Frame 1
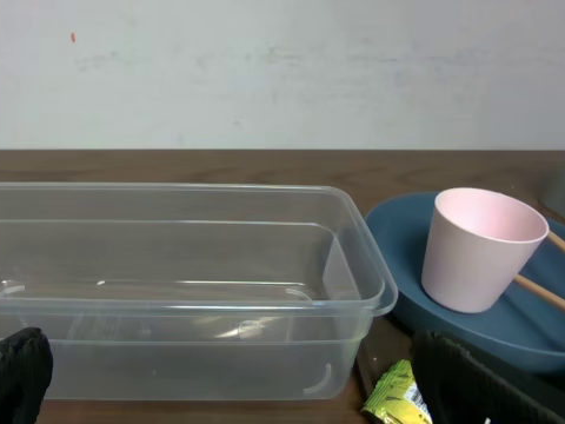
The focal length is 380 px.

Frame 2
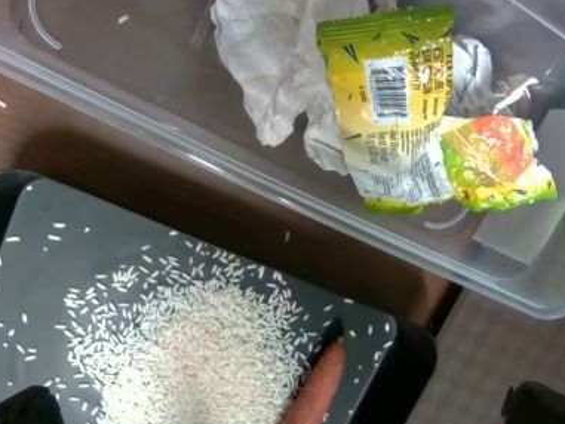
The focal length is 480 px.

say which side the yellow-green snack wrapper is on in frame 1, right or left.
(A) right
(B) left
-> A
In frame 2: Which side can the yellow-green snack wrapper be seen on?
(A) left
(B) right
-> B
